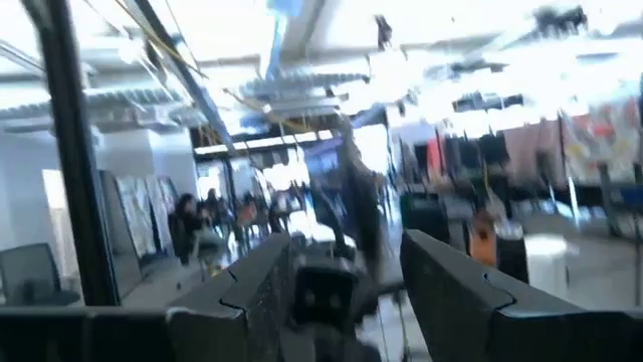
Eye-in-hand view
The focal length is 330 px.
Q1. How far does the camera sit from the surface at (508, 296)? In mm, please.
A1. 61

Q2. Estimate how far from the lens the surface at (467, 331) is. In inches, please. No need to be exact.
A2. 3

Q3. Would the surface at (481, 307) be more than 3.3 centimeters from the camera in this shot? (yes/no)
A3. Yes

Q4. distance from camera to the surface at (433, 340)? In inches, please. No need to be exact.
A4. 3

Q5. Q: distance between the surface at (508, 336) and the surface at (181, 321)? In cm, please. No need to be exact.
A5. 5

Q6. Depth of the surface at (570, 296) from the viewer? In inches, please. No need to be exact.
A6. 93

